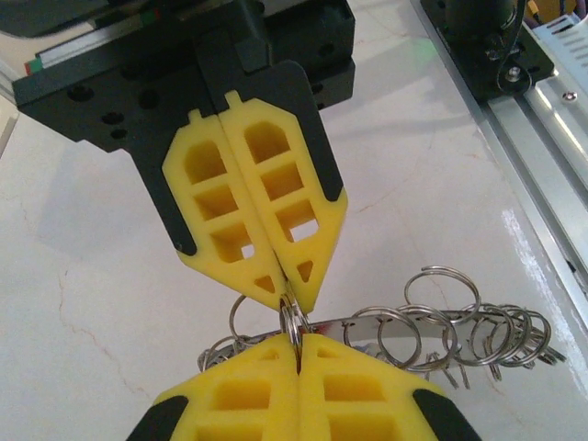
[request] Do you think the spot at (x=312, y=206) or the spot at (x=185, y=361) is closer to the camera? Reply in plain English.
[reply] Looking at the spot at (x=312, y=206) and the spot at (x=185, y=361), what sits nearer the lens is the spot at (x=312, y=206).
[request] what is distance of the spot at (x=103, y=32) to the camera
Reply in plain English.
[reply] The spot at (x=103, y=32) is at a depth of 9.8 cm.
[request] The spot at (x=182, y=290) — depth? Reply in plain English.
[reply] In this image, the depth of the spot at (x=182, y=290) is roughly 35.7 cm.
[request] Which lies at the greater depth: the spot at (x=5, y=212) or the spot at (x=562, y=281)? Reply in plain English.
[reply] As for the spot at (x=5, y=212) and the spot at (x=562, y=281), the farther away is the spot at (x=5, y=212).
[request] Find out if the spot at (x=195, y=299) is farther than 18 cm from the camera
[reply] yes
